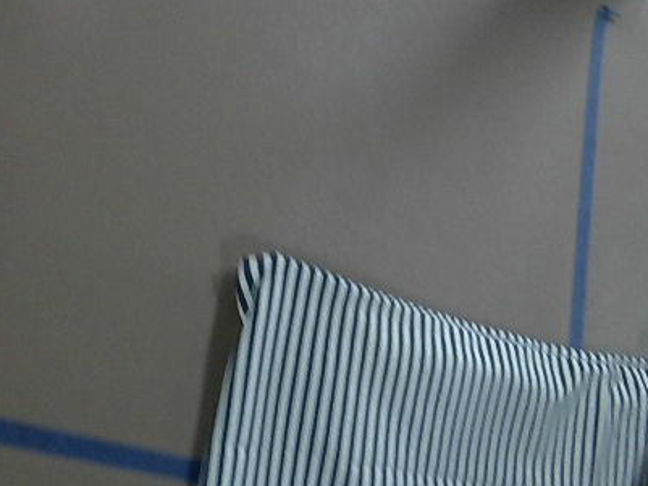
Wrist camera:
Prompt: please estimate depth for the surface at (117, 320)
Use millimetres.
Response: 320 mm.

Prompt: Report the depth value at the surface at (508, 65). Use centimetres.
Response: 45.5 cm.

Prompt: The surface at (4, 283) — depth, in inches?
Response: 11.9 in.

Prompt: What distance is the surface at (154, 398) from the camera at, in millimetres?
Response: 320 mm.

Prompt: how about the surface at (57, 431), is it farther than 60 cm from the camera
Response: No.

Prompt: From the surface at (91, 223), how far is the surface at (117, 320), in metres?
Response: 0.044 m.

